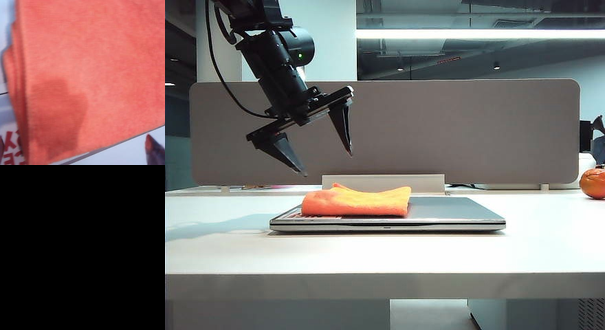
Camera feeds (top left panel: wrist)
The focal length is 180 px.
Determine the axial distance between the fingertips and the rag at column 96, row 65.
79 mm
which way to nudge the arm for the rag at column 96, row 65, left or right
Right
